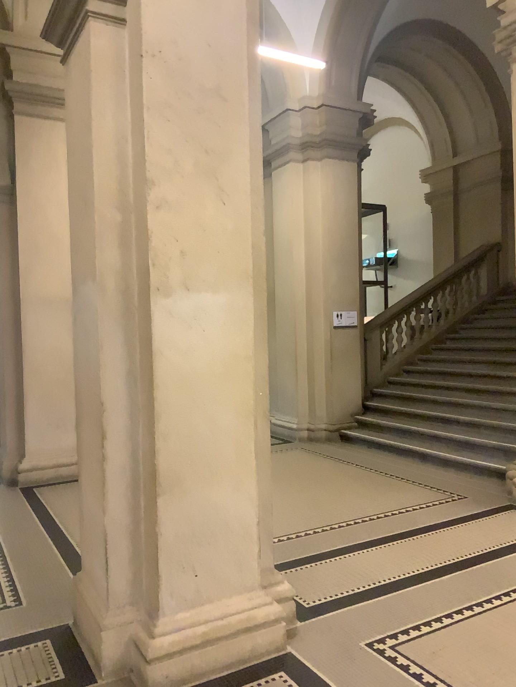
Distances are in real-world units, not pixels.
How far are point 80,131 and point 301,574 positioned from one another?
282 cm

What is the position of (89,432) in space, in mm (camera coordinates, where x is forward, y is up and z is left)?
(2719, -456, 798)

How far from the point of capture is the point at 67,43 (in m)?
2.81

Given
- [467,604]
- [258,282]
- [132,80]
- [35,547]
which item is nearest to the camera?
[132,80]

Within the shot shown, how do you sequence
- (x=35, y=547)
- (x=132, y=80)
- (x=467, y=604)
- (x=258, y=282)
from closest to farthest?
(x=132, y=80)
(x=258, y=282)
(x=467, y=604)
(x=35, y=547)

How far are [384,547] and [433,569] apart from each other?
429 mm

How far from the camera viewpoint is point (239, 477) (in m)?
2.82

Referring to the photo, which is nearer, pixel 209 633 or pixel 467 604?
pixel 209 633

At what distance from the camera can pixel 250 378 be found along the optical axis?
292cm

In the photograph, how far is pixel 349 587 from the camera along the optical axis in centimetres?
338

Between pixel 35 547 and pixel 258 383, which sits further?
pixel 35 547

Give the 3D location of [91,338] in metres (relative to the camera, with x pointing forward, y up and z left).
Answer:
(2.70, -0.01, 0.78)

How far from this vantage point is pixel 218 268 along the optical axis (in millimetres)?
2738

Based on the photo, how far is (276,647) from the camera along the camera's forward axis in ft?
9.09

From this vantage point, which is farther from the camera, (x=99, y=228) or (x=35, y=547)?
(x=35, y=547)

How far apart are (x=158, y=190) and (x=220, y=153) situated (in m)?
0.38

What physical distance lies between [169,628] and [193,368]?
118 cm

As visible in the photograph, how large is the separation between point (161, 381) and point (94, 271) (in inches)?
24.0

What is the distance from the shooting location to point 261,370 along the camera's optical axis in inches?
119

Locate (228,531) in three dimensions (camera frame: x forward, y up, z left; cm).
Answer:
(277, -94, 14)

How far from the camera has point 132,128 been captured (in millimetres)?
2604

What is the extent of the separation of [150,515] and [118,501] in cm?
17

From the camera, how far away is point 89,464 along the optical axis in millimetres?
2730
